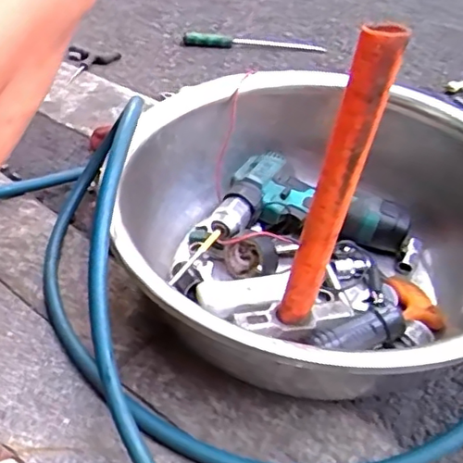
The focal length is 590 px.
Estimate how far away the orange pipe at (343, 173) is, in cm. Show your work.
Edges: (388, 23), (294, 324)
True size ≈ 25.2 cm
Size in the image = √((388 − 294)² + (324 − 23)²) = 315 px
Distance from the camera = focal length × true size ÷ size in the image = 590 × 25.2 ÷ 315 = 47.2 cm
